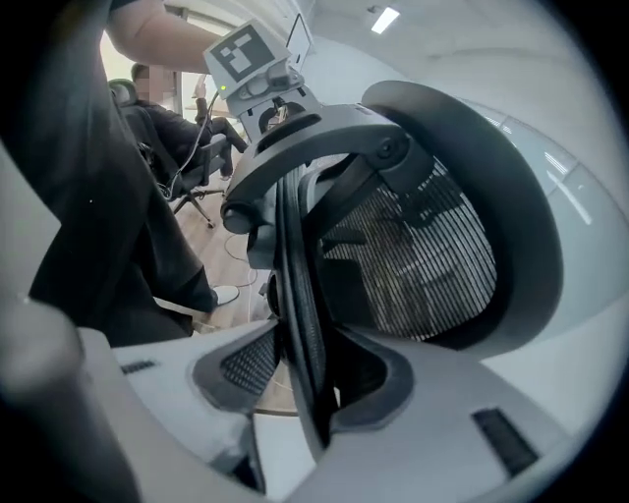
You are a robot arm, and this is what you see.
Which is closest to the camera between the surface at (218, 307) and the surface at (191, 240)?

surface at (218, 307)

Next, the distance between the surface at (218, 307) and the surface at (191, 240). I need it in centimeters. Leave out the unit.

64.1

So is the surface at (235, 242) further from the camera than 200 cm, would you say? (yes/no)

no

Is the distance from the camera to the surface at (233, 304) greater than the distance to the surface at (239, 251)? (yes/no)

no

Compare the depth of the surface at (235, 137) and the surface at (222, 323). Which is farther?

surface at (235, 137)

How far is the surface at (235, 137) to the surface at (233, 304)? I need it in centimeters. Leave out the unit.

142.8

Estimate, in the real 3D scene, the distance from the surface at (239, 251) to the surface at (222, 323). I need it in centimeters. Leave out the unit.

56.8

